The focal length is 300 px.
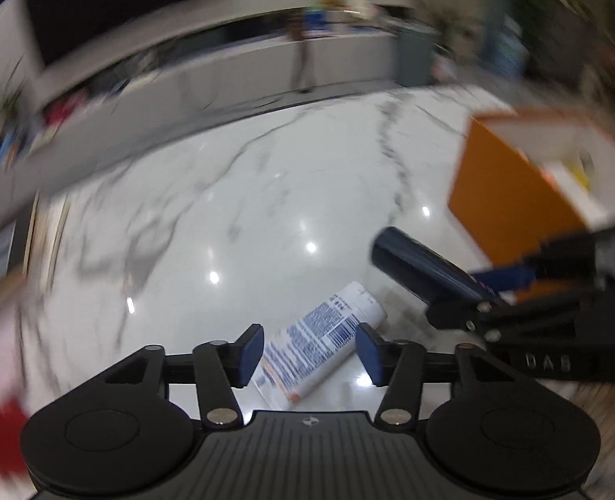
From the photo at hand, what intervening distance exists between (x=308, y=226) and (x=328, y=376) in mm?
157

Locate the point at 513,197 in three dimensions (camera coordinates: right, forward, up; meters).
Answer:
(0.174, 0.204, 0.046)

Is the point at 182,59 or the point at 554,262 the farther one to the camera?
the point at 182,59

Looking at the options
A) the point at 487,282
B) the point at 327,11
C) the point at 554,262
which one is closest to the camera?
the point at 554,262

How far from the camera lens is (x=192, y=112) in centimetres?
143.2

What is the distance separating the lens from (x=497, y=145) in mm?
201

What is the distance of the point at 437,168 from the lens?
35.8 centimetres

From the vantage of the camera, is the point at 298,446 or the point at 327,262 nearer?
the point at 298,446

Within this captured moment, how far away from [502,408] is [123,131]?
1832mm

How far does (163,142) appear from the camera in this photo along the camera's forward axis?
1.342 meters

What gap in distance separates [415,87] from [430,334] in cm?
173.8

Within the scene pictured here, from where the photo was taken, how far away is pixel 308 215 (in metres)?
0.321

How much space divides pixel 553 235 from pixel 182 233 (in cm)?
36.9

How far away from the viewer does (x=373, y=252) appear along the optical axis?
0.194 m

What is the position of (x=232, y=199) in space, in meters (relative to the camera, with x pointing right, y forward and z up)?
(-0.092, 0.351, 0.062)

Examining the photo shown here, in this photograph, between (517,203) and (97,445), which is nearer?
(97,445)

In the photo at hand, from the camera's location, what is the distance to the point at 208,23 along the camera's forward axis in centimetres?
126.5

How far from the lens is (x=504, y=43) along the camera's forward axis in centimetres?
156.0

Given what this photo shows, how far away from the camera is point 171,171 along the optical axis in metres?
0.412

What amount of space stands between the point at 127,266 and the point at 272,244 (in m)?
0.178

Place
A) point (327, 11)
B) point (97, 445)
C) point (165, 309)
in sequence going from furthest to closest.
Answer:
point (327, 11)
point (165, 309)
point (97, 445)

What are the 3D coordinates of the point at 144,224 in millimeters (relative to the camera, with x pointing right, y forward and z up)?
(-213, 343, 34)

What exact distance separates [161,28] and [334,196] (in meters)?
1.707
